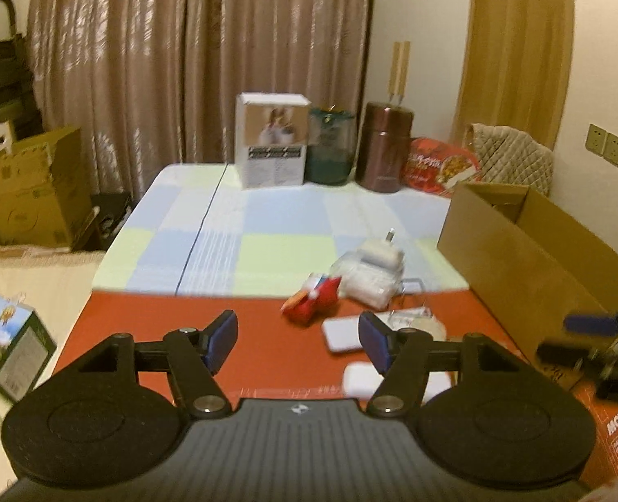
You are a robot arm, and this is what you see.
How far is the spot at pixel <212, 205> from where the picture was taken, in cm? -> About 53.5 centimeters.
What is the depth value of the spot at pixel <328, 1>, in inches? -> About 42.0 inches.
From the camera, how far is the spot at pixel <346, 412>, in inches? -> About 2.3 inches.
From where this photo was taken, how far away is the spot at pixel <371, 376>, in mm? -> About 273 millimeters.
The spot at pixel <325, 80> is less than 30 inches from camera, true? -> No.
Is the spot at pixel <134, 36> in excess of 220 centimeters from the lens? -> No.
